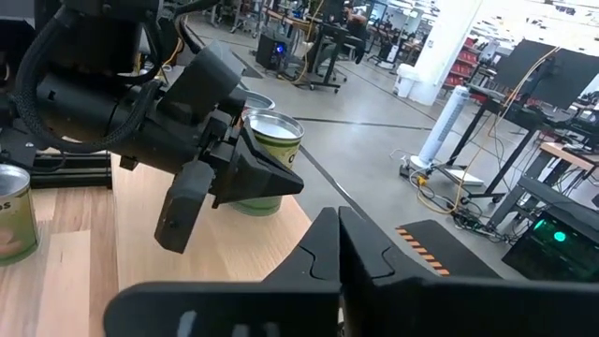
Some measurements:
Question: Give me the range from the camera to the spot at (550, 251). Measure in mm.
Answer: 2013 millimeters

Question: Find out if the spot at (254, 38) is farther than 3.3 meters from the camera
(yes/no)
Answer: yes

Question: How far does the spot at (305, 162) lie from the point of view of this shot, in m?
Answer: 2.695 meters

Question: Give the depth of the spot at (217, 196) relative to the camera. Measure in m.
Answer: 0.241 meters

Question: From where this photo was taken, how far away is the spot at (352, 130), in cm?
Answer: 370.0 centimeters

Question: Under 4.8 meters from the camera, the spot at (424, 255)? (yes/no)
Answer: yes

